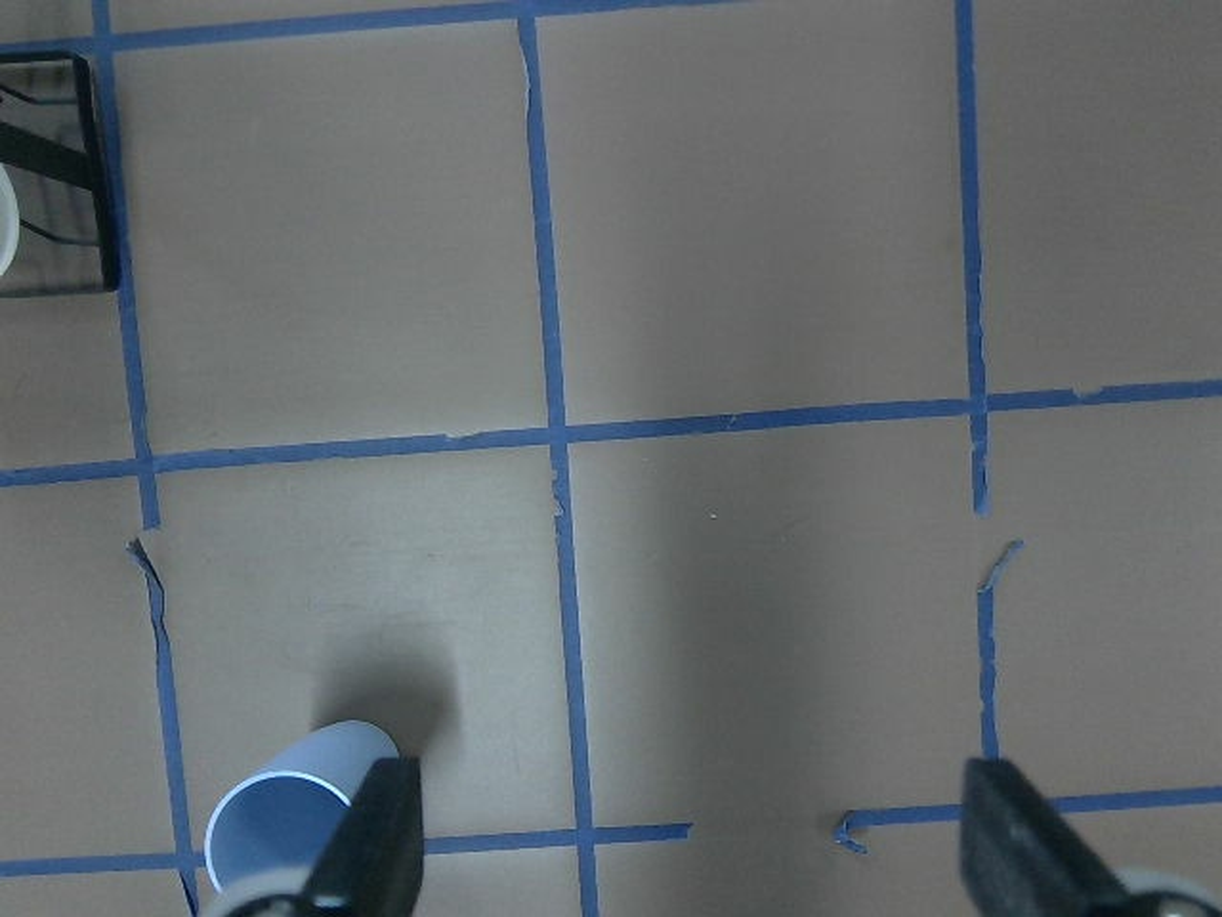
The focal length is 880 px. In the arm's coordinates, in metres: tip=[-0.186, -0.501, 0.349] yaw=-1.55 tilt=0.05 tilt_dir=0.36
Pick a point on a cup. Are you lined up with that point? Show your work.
Cup: at (273, 822)
Where the gripper would land: (648, 523)
Error right in the image ≈ -0.202 m
Error up in the image ≈ -0.152 m
Image right, in the arm's axes = (cos(yaw), sin(yaw)) = (cos(-1.55), sin(-1.55)) = (0.021, -1.000)
Image up, in the arm's axes = (-sin(yaw), cos(yaw)) = (1.000, 0.021)
Move = error right · image right + error up · image up = -0.202 · (0.021, -1.000) + (-0.152) · (1.000, 0.021) = (-0.156, 0.199) m
Goal = tip + move = (-0.186, -0.501) + (-0.156, 0.199) = (-0.342, -0.302) m
Length of the move = √((-0.156)² + 0.199²) = 0.253 m
Lined up (within 0.02 m)? 0.253 ≥ 0.02, so no
